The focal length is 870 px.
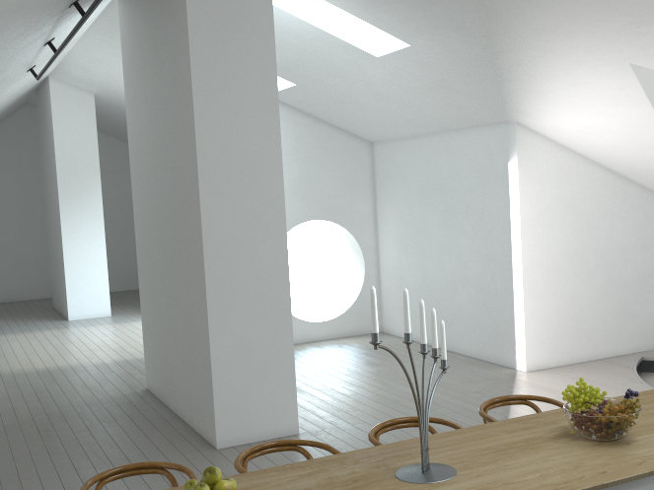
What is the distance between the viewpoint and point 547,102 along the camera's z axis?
7972mm

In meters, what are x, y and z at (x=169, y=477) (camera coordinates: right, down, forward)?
(-0.77, 1.14, 4.36)

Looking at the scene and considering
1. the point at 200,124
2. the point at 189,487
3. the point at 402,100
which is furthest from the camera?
the point at 402,100

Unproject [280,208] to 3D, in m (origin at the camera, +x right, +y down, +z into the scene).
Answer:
(-0.38, -0.30, 7.20)

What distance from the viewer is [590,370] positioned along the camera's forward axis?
8920 millimetres

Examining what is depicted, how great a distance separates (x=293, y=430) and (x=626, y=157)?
4394 mm

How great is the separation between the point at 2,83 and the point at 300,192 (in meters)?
3.78

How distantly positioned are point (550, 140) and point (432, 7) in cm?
285

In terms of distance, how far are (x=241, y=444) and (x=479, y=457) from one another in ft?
11.9

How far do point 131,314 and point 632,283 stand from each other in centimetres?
919

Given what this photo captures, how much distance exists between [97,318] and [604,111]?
10239mm

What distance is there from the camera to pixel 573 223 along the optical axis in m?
9.21

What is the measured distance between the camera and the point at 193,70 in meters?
6.88

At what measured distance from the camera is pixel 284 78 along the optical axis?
33.6 ft

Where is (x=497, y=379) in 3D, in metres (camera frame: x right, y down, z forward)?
(1.74, 1.37, 8.81)

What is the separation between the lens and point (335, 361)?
10276mm

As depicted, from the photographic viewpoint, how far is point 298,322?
457 inches

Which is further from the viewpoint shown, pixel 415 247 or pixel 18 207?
pixel 18 207

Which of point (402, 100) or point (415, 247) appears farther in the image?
point (415, 247)

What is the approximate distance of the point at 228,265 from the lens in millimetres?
7049

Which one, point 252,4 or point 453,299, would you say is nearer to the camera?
point 252,4

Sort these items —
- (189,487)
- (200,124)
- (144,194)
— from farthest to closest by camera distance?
(144,194)
(200,124)
(189,487)

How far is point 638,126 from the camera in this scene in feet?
25.5
